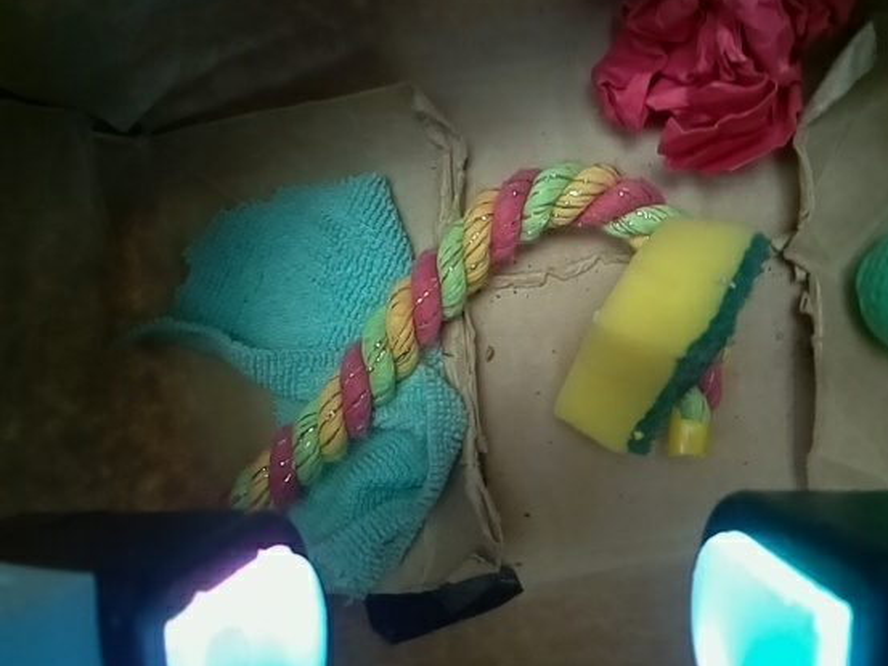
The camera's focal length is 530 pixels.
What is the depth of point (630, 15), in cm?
13.2
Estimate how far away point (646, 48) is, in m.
0.14
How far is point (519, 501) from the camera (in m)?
0.17
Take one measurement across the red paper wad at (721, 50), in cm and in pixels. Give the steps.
Physical size ≈ 5.0 cm
Edge pixels: (625, 5), (802, 88)
Size in pixels = √((802 - 625)² + (88 - 5)²) = 195 px
